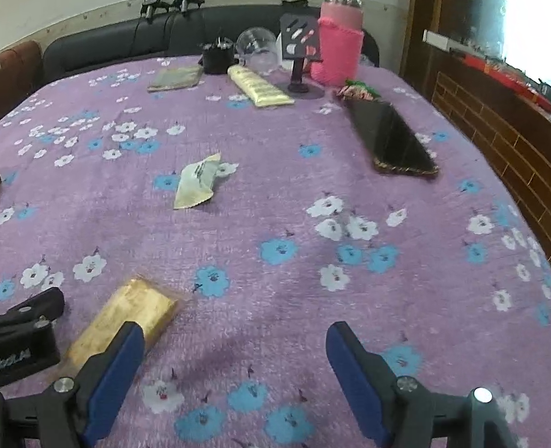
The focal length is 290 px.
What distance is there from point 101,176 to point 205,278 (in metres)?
0.160

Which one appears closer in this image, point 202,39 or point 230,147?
point 230,147

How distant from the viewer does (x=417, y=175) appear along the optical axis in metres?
0.261

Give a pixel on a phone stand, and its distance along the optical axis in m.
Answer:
(301,53), 0.369 m

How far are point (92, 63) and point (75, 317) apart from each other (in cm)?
158.2

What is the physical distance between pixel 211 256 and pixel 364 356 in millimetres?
120

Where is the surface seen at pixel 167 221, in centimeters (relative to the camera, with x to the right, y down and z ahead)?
(-7.8, -0.3, 19.9)

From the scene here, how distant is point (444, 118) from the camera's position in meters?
0.372

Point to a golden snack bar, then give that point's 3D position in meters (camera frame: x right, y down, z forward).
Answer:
(130, 303), at (-0.079, 0.043, 0.139)

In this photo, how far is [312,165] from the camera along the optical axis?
25.9 cm

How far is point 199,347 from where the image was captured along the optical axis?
0.135 meters

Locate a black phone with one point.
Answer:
(389,137)

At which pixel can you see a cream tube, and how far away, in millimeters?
(259,87), 362 millimeters

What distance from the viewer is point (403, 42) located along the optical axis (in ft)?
4.643

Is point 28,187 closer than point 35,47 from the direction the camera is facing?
Yes

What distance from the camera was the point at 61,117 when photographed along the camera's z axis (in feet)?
1.149

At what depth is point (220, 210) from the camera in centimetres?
21.0

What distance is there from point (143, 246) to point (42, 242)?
0.313ft

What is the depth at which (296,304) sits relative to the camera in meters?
0.158

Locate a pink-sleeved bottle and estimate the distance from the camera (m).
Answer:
(339, 40), 0.367 m

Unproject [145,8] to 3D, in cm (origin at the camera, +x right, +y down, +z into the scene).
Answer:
(-62.4, -117.2, 108.9)

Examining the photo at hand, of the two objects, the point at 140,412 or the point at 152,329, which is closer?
the point at 140,412

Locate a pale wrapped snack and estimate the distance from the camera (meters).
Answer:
(199, 181), 0.210 meters
